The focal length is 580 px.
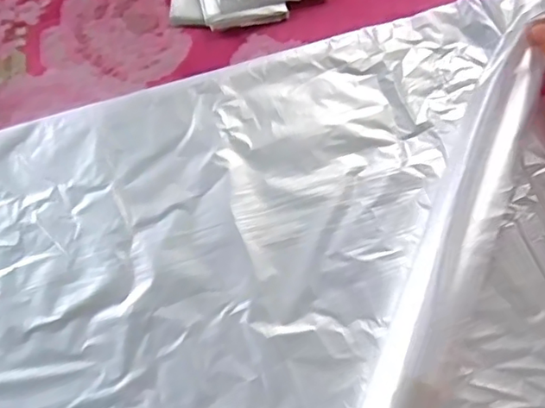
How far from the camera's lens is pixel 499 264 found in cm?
35.9

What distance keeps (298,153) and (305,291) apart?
9.5cm

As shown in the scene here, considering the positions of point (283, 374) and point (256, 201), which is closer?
point (283, 374)

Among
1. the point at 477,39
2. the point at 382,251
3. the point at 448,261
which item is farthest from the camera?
the point at 477,39

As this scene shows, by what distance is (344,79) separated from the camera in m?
0.414

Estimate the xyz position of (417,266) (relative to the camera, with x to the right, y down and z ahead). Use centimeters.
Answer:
(8.6, 3.7, 33.8)

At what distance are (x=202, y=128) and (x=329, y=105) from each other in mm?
90

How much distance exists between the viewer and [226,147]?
40.0cm

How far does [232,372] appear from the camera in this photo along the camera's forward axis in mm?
350

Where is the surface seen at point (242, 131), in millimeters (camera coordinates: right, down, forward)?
(-20, -51, 404)

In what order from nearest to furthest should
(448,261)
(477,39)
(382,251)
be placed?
(448,261) → (382,251) → (477,39)

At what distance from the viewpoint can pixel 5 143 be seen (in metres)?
0.410

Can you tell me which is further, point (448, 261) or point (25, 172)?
point (25, 172)

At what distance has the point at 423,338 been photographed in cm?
31.8

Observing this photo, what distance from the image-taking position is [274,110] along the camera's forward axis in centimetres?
40.8

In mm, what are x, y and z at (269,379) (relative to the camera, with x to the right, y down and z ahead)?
(-1, 102, 348)

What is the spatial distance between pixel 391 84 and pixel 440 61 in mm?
42

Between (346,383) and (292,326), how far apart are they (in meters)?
0.046

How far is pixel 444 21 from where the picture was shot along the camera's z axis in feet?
1.386

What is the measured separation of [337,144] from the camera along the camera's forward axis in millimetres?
398

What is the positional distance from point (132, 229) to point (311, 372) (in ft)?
0.474

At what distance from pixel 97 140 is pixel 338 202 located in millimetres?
171

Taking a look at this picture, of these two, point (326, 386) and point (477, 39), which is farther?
point (477, 39)
